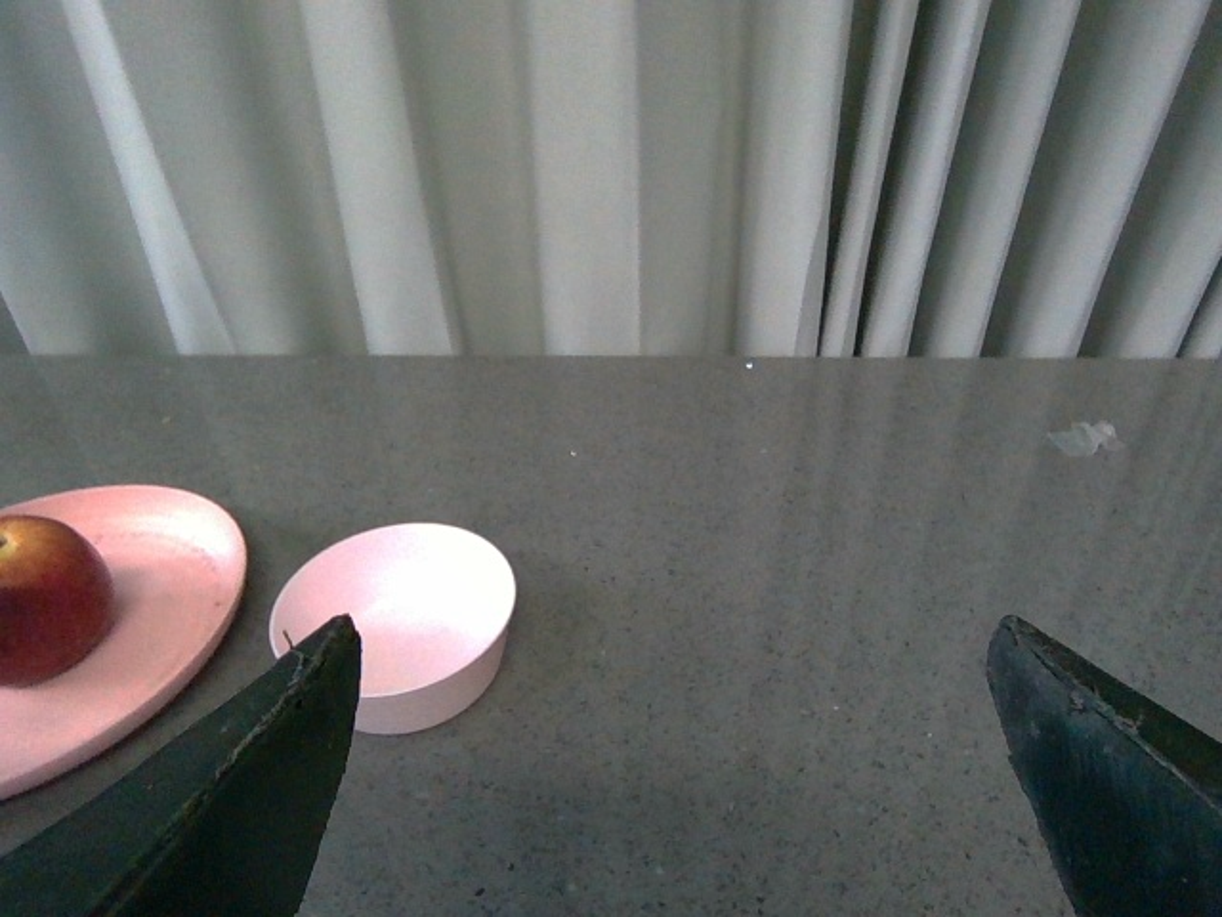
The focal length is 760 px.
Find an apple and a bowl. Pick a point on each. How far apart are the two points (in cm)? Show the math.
Apple: at (58, 587), depth: about 37.7 cm
Bowl: at (426, 591), depth: about 43.5 cm
Gap in the image plane: about 17.2 cm
Depth gap = 43.5 - 37.7 = 5.8 cm
Total distance = sqrt(gap in the image plane^2 + depth gap^2) = sqrt(17.2^2 + 5.8^2) = 18.2 cm
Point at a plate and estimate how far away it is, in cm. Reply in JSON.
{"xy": [172, 549], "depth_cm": 47.6}
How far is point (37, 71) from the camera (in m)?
0.621
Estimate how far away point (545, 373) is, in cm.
69.3
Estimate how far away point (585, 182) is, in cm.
62.0
